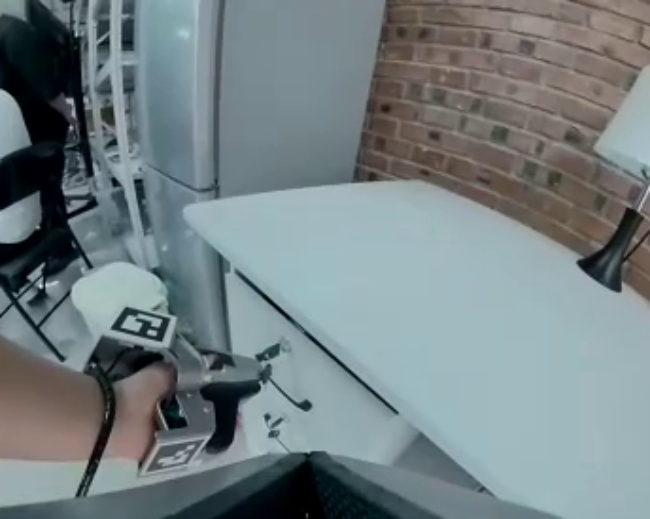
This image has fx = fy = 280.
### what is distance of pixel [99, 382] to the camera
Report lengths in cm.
about 16.0 centimeters

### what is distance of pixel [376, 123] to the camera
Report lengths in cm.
about 90.8 centimeters

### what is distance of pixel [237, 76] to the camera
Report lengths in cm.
about 53.8 centimeters

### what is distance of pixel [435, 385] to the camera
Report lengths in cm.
about 17.5 centimeters

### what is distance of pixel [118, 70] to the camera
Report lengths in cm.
about 74.0 centimeters

